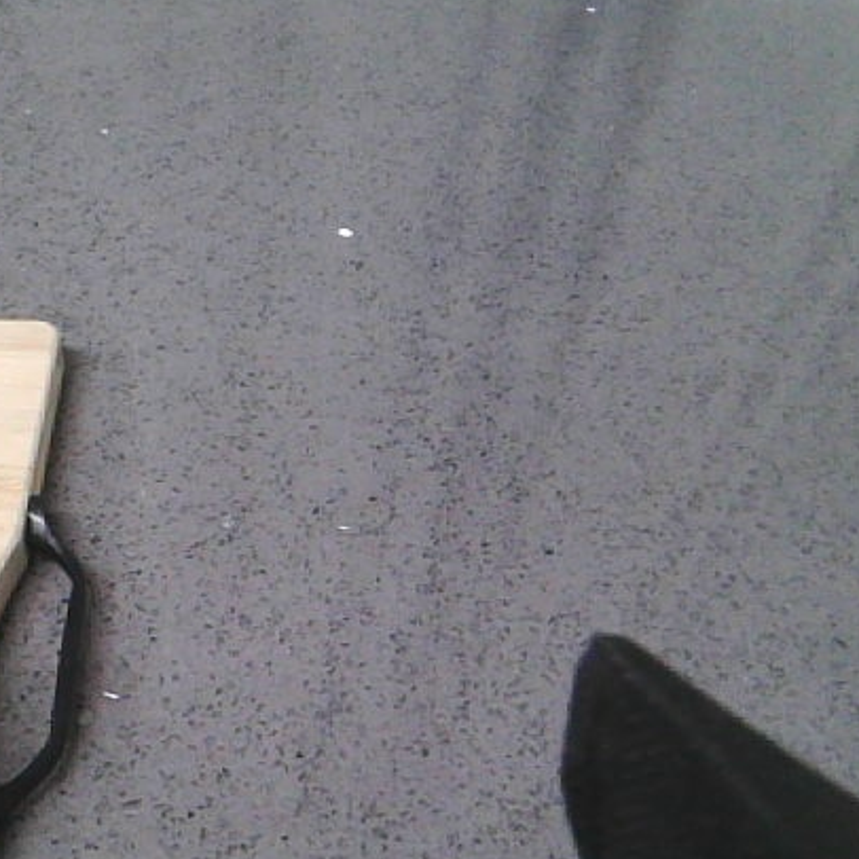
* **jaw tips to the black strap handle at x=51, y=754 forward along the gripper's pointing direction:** 12.9 cm
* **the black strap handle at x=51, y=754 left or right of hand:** left
